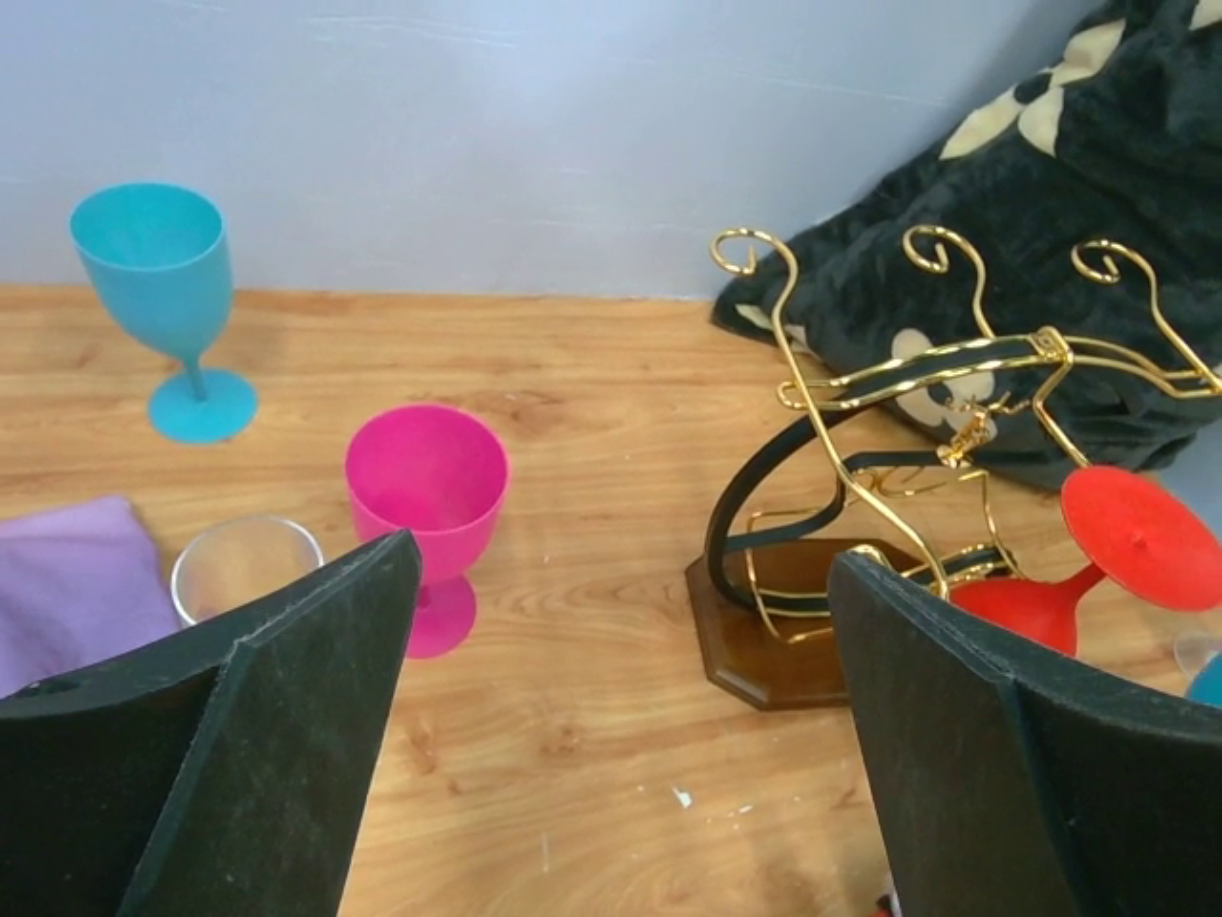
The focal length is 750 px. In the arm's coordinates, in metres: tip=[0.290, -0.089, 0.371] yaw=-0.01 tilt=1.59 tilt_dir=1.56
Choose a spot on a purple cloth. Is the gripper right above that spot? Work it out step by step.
Purple cloth: pixel (83, 593)
Spot straight below the gripper: (479, 903)
Offset right in the image: about -0.253 m
Offset up in the image: about 0.133 m
Image right, in the arm's axes = (cos(yaw), sin(yaw)) = (cos(-0.01), sin(-0.01)) = (1.000, -0.010)
Image up, in the arm's axes = (-sin(yaw), cos(yaw)) = (0.010, 1.000)
Move = offset right * image right + offset up * image up = -0.253 * (1.000, -0.010) + 0.133 * (0.010, 1.000) = (-0.252, 0.136) m
New position = tip + move = (0.290, -0.089) + (-0.252, 0.136) = (0.038, 0.047) m
Length of the move = sqrt((-0.252)^2 + 0.136^2) = 0.286 m
Lined up (within 0.02 m)? 0.286 >= 0.02, so no
